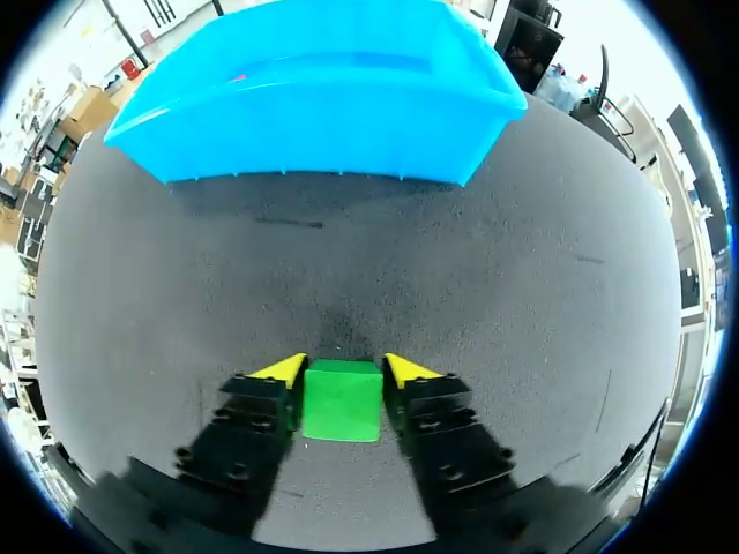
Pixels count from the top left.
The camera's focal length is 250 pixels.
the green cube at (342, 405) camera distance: 8 centimetres
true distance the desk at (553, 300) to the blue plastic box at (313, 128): 16 centimetres
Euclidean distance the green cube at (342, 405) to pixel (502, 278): 10 centimetres
